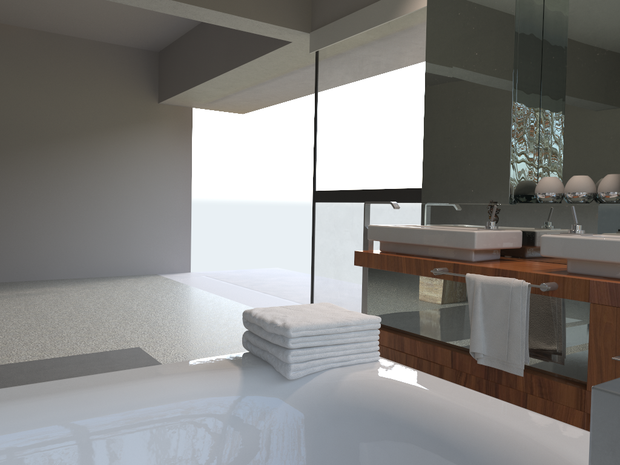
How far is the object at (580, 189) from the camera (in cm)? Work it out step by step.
Opposite edges: (564, 189), (596, 189)
Physical size ≈ 15.0 cm
Apparent size = 596 − 564 = 32 px
Focal length ≈ 540 px
Depth = focal length × physical size / apparent size = 540 × 15.0 / 32 = 253.1 cm
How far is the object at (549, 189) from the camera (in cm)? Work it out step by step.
Opposite edges: (534, 189), (564, 189)
Physical size ≈ 14.3 cm
Apparent size = 564 − 534 = 30 px
Depth = focal length × physical size / apparent size = 540 × 14.3 / 30 = 257.4 cm
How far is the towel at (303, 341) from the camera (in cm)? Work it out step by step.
Opposite edges: (242, 345), (379, 334)
Physical size ≈ 40.9 cm
Apparent size = √((379 − 242)² + (345 − 334)²) = 137 px
Depth = focal length × physical size / apparent size = 540 × 40.9 / 137 = 161.2 cm
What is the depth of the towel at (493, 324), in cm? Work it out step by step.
Opposite edges: (498, 276), (496, 368)
Physical size ≈ 36.9 cm
Apparent size = √((498 − 496)² + (368 − 276)²) = 92 px
Depth = focal length × physical size / apparent size = 540 × 36.9 / 92 = 216.6 cm
